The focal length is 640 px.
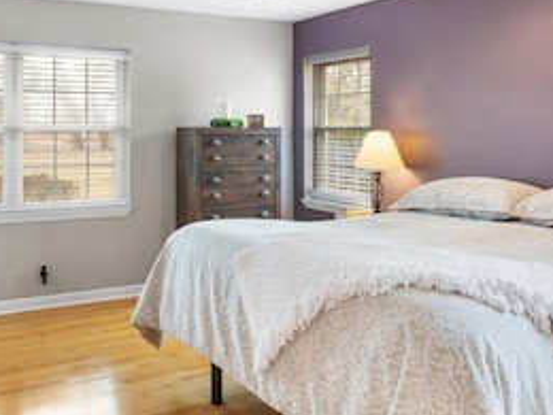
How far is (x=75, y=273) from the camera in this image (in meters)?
4.86

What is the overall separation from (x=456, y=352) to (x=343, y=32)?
3.84m

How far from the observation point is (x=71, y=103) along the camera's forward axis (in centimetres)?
475

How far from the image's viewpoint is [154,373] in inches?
140

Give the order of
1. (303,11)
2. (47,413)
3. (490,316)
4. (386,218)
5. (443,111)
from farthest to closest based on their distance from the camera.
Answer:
(303,11), (443,111), (386,218), (47,413), (490,316)

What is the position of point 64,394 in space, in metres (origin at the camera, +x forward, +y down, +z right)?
(3.24, 0.91, -1.05)

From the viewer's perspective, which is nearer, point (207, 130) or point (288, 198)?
point (207, 130)

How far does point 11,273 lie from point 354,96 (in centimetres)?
299

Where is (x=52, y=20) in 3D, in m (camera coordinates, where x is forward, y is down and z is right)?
(4.51, -1.40, -1.68)

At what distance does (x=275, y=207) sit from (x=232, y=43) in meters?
1.45

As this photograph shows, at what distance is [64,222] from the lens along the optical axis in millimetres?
4773

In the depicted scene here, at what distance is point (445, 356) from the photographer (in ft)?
5.83

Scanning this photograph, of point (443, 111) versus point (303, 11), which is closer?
point (443, 111)

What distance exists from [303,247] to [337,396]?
0.58 metres

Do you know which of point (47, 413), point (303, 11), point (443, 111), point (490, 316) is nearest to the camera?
point (490, 316)

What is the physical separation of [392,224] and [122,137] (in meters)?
2.47

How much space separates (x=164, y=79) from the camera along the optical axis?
16.6 feet

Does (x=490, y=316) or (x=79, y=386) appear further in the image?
(x=79, y=386)

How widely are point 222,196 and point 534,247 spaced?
264 cm

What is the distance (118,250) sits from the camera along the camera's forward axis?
5.04 m

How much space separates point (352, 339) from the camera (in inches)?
81.4

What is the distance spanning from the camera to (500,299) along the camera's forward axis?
6.45 feet

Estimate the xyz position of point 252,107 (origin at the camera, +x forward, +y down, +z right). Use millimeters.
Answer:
(5531, -890, -225)
